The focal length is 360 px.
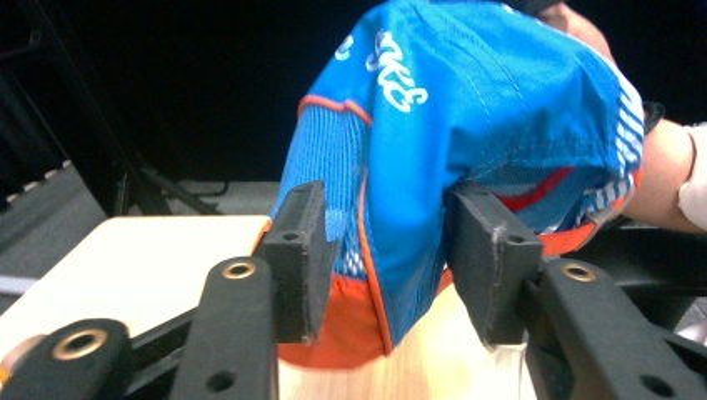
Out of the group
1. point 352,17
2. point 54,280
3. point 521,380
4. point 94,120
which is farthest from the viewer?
point 94,120

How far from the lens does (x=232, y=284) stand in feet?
0.23

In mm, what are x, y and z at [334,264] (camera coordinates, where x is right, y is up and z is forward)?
(-5, -18, 102)

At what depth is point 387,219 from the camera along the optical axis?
4.53 inches

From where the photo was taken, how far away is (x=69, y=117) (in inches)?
48.54

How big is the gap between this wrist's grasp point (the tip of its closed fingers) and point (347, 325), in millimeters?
42

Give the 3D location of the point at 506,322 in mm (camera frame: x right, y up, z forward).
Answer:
(35, -28, 81)

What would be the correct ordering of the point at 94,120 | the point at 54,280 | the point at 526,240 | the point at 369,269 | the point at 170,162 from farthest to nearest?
1. the point at 170,162
2. the point at 94,120
3. the point at 54,280
4. the point at 369,269
5. the point at 526,240

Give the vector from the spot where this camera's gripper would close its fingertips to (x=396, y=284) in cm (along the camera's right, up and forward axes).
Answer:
(0.4, -2.1, 0.6)

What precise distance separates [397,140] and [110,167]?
1.59 m

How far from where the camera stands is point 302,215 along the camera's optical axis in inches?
3.38

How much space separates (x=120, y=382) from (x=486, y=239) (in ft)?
0.24

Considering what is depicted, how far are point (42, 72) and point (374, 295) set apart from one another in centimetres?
148.8

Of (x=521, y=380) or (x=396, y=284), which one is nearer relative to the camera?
(x=396, y=284)

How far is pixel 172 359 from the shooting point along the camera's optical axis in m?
0.06

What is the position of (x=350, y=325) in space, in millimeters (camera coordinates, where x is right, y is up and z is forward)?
(0, -44, 127)

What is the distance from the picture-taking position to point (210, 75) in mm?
1348

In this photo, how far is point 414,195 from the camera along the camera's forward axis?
0.10 meters

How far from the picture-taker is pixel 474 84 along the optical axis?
116mm

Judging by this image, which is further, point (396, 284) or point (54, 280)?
point (54, 280)

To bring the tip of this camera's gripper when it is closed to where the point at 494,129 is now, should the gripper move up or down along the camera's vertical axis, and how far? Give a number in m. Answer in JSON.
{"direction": "up", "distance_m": 0.029}

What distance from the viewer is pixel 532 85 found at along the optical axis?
0.12m

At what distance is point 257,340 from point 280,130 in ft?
4.79

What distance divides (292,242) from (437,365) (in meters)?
0.32

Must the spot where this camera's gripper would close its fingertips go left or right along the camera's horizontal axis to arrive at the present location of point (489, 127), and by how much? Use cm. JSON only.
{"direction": "right", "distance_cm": 3.3}

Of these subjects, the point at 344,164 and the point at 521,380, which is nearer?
the point at 344,164

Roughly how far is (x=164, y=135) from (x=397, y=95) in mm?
1651
